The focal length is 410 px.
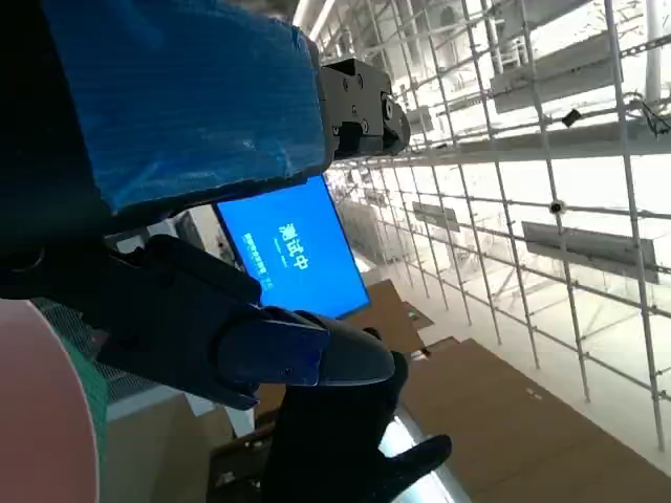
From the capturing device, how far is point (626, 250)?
9.543 feet

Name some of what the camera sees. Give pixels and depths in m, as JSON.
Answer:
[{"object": "bowl", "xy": [42, 420], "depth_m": 0.278}, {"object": "blue screen", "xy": [299, 253], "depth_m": 1.245}]

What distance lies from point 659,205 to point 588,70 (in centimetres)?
97.6

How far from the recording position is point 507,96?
3.369m

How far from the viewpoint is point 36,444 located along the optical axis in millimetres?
272

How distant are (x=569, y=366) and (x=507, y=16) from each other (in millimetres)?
2905

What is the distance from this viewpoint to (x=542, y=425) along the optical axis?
106.49 inches

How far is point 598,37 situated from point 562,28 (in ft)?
1.047

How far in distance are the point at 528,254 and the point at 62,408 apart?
4159 mm

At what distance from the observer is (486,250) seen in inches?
177.30

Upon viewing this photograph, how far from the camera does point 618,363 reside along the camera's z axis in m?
3.173

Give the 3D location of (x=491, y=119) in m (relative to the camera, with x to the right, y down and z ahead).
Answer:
(1.407, -1.203, 3.666)

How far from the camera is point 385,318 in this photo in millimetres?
3716

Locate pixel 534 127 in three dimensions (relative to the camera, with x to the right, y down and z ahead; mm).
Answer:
(1577, -1001, 3220)

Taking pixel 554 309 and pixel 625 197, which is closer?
pixel 625 197

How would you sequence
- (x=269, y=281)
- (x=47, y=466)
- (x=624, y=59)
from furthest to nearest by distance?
1. (x=624, y=59)
2. (x=269, y=281)
3. (x=47, y=466)

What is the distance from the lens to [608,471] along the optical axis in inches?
91.53
